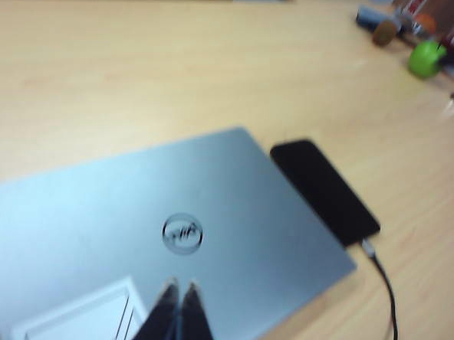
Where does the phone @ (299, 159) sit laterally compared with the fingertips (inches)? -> From here, 5 in right.
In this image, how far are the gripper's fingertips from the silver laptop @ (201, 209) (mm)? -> That's about 269 mm.
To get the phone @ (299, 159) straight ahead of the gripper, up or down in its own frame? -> You'd move down.
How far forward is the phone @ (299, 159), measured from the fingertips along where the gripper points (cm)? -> The phone @ (299, 159): 35 cm.
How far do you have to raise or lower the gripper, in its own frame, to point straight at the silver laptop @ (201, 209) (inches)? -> Move 6 in down.
